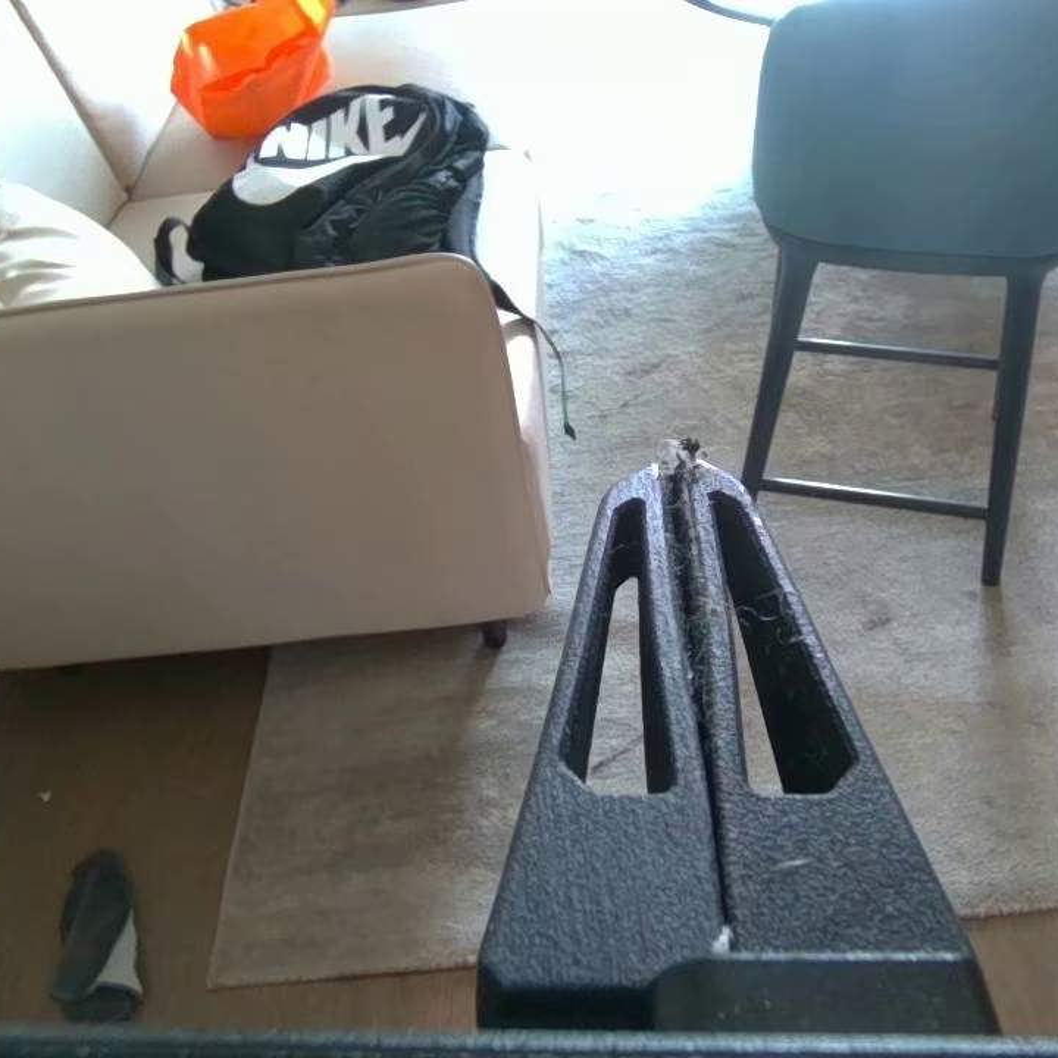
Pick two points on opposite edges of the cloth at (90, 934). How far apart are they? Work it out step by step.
True size ~ 9.2 cm
Opposite edges: (59, 931), (138, 941)
Apparent size = sqrt((138 - 59)**2 + (941 - 931)**2) = 80 px
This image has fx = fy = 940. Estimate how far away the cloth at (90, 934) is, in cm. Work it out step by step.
Depth = focal length * true size / apparent size = 940 * 9.2 / 80 = 108.1 cm
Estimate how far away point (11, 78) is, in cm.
128.3
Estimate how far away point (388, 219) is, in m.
1.232
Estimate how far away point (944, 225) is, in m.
1.010
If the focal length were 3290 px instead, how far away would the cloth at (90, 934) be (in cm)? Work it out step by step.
Depth = focal length * true size / apparent size = 3290 * 9.2 / 80 = 378.3 cm
